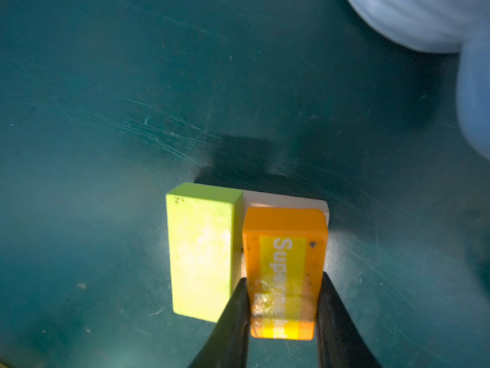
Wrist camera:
**Give the pixel coordinates of an orange bar.**
(283, 242)

